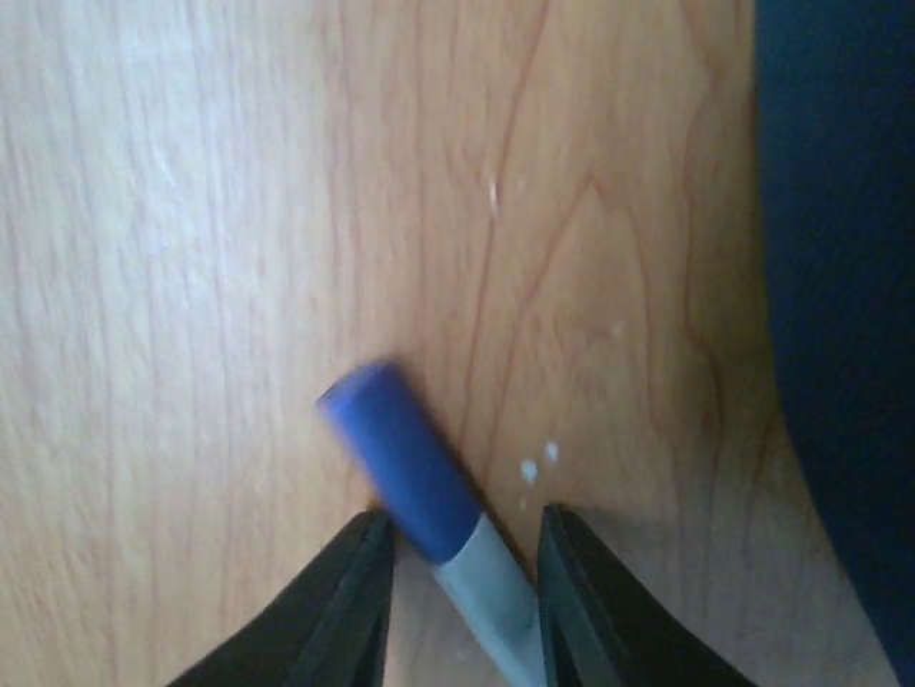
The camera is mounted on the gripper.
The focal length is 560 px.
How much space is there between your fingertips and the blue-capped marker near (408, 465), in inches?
0.8 inches

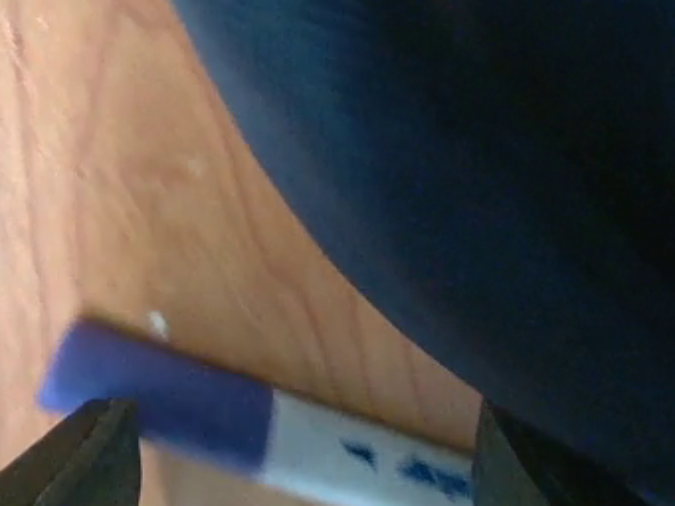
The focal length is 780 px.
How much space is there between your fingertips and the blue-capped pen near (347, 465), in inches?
0.7 inches

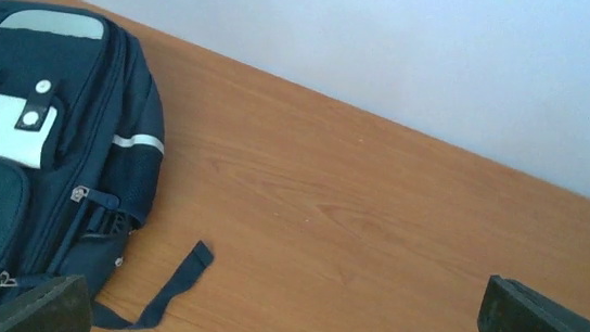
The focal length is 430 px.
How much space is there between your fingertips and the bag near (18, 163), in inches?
13.9 inches

